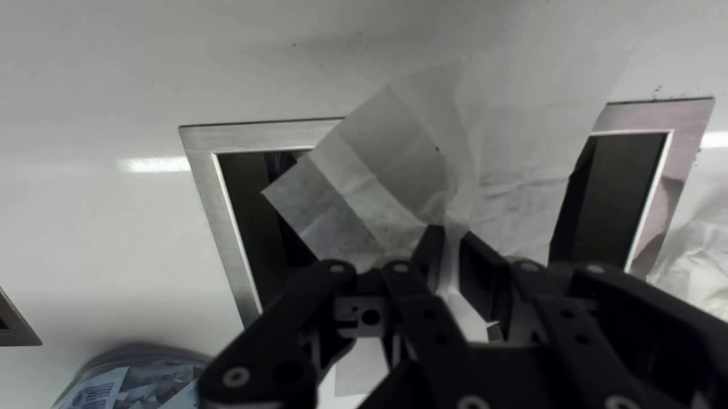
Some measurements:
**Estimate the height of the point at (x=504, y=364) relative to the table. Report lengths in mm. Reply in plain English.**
Relative to the table, the height of the point at (x=504, y=364) is 162 millimetres.

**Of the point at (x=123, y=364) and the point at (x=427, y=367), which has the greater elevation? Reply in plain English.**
Of the point at (x=123, y=364) and the point at (x=427, y=367), the point at (x=427, y=367) is higher.

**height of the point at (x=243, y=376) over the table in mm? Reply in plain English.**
Measured up from the table, the point at (x=243, y=376) is at 170 millimetres.

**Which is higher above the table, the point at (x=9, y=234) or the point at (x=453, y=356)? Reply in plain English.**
Of the point at (x=9, y=234) and the point at (x=453, y=356), the point at (x=453, y=356) is higher.

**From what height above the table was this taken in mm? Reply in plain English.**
The lens's height over the table is 219 millimetres.

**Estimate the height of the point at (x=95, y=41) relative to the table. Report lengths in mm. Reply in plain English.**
Measured up from the table, the point at (x=95, y=41) is at 0 millimetres.

